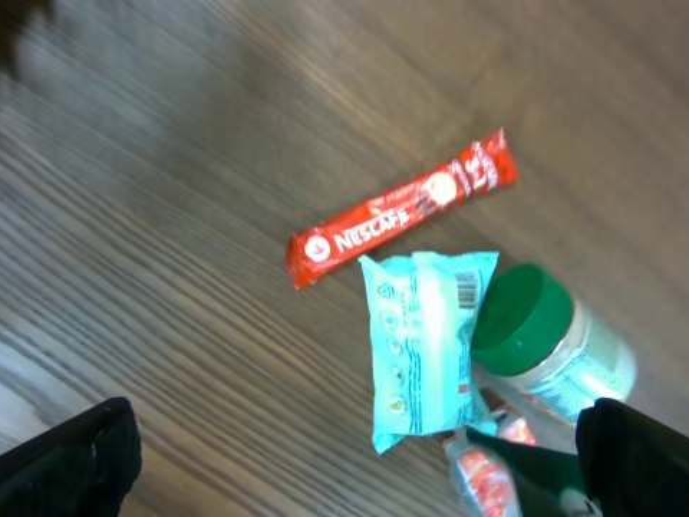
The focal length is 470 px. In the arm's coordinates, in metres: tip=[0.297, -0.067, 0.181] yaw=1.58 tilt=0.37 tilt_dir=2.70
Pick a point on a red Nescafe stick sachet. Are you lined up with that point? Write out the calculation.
Red Nescafe stick sachet: at (329, 244)
Spot straight below the gripper: (310, 277)
Offset right in the picture ≈ 0.011 m
Offset up in the picture ≈ 0.020 m
Picture right, in the arm's axes = (cos(yaw), sin(yaw)) = (cos(1.58), sin(1.58)) = (-0.009, 1.000)
Picture up, in the arm's axes = (-sin(yaw), cos(yaw)) = (-1.000, -0.009)
Move = offset right × picture right + offset up × picture up = 0.011 × (-0.009, 1.000) + 0.020 × (-1.000, -0.009) = (-0.020, 0.011) m
Target = tip + move = (0.297, -0.067) + (-0.020, 0.011) = (0.277, -0.056) m
Distance to move = √((-0.020)² + 0.011²) = 0.023 m
Lined up (within 0.02 m)? 0.023 ≥ 0.02, so no
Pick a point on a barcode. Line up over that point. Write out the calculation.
Barcode: at (467, 280)
Spot straight below the gripper: (310, 277)
Offset right in the picture ≈ 0.089 m
Offset up in the picture ≈ 0.000 m
Picture right, in the arm's axes = (cos(yaw), sin(yaw)) = (cos(1.58), sin(1.58)) = (-0.009, 1.000)
Picture up, in the arm's axes = (-sin(yaw), cos(yaw)) = (-1.000, -0.009)
Move = offset right × picture right + offset up × picture up = 0.089 × (-0.009, 1.000) + 0.000 × (-1.000, -0.009) = (-0.001, 0.089) m
Target = tip + move = (0.297, -0.067) + (-0.001, 0.089) = (0.296, 0.022) m
Distance to move = √((-0.001)² + 0.089²) = 0.089 m
Already lined up (within 0.02 m)? 0.089 ≥ 0.02, so no
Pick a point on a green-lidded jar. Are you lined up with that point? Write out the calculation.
Green-lidded jar: at (543, 343)
Spot straight below the gripper: (310, 277)
Offset right in the picture ≈ 0.120 m
Offset up in the picture ≈ -0.029 m
Picture right, in the arm's axes = (cos(yaw), sin(yaw)) = (cos(1.58), sin(1.58)) = (-0.009, 1.000)
Picture up, in the arm's axes = (-sin(yaw), cos(yaw)) = (-1.000, -0.009)
Move = offset right × picture right + offset up × picture up = 0.120 × (-0.009, 1.000) + (-0.029) × (-1.000, -0.009) = (0.028, 0.120) m
Target = tip + move = (0.297, -0.067) + (0.028, 0.120) = (0.325, 0.053) m
Distance to move = √(0.028² + 0.120²) = 0.123 m
Lined up (within 0.02 m)? 0.123 ≥ 0.02, so no
